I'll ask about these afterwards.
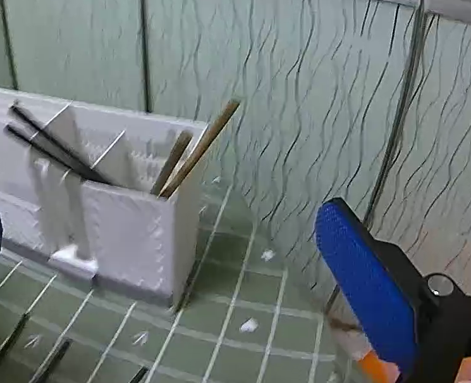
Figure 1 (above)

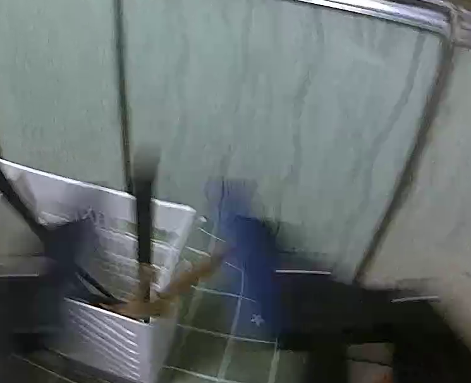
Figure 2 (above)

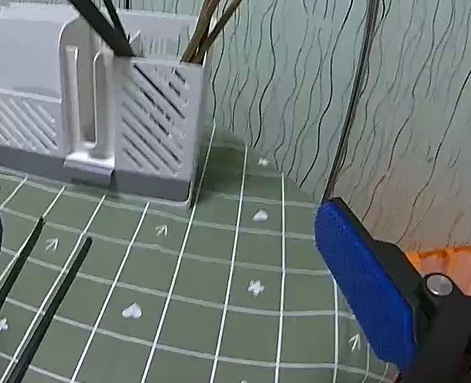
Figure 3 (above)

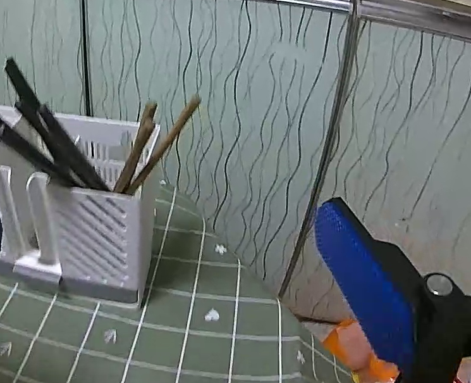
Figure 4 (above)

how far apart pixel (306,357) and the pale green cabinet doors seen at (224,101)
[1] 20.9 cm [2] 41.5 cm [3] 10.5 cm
[2]
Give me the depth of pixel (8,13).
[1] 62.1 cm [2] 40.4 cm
[1]
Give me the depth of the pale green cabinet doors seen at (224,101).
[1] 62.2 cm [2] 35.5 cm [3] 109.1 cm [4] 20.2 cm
[1]
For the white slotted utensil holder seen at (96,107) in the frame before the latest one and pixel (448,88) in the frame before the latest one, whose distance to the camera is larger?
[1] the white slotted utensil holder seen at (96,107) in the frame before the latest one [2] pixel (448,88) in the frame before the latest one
[2]
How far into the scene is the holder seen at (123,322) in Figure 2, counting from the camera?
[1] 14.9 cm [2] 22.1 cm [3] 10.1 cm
[2]
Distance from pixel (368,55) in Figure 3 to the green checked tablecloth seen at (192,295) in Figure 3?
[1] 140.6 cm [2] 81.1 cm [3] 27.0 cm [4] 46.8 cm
[4]
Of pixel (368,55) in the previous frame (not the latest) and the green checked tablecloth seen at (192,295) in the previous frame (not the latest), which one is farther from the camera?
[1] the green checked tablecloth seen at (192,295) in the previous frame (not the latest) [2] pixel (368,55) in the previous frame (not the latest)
[2]
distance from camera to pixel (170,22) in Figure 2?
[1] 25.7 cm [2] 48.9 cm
[2]
